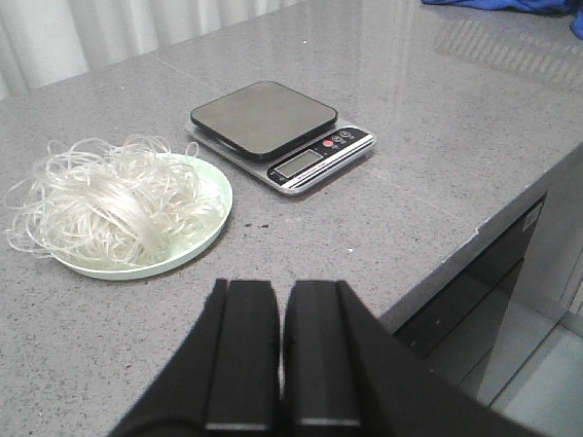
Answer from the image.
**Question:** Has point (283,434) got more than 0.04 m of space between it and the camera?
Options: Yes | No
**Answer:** Yes

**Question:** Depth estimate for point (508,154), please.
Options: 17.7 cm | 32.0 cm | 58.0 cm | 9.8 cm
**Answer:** 58.0 cm

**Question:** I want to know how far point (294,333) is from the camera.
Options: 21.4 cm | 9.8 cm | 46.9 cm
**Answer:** 9.8 cm

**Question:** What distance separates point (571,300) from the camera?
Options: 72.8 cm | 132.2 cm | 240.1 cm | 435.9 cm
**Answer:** 132.2 cm

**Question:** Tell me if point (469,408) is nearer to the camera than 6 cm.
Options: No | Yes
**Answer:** No

